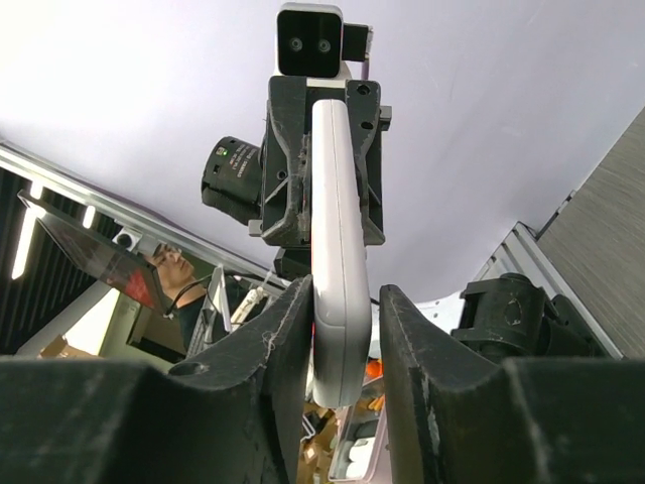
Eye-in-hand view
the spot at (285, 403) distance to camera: 3.7 in.
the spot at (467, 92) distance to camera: 24.4 in.
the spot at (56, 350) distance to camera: 157.4 in.
